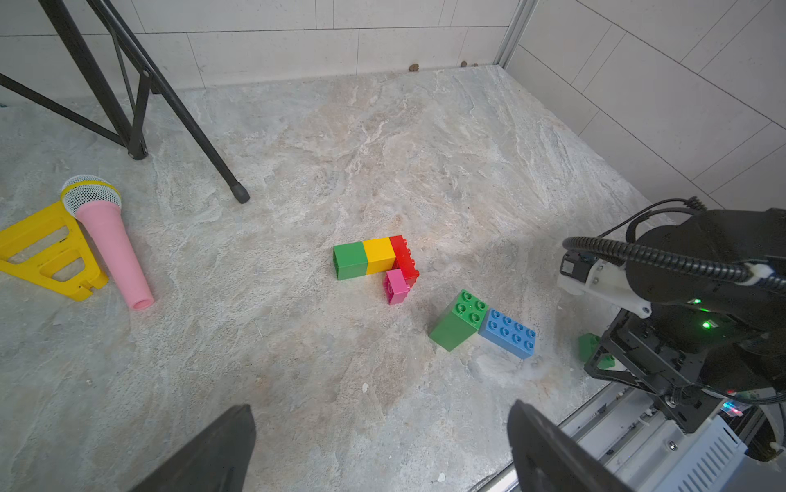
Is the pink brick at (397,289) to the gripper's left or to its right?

Right

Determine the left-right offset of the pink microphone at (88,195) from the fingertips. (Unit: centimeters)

33.3 cm to the left

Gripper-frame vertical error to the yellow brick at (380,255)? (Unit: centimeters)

6.8 cm down

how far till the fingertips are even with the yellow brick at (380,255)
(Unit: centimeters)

Roughly 25.4 cm

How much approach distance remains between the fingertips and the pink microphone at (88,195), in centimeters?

Roughly 24.7 cm

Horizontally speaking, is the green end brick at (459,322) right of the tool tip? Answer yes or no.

Yes

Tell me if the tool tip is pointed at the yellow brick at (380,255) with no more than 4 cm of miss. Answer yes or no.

No

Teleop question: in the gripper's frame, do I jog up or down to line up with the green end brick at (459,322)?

Down

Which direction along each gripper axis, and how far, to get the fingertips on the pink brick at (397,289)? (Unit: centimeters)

1.8 cm to the right; 9.4 cm down; 21.8 cm forward

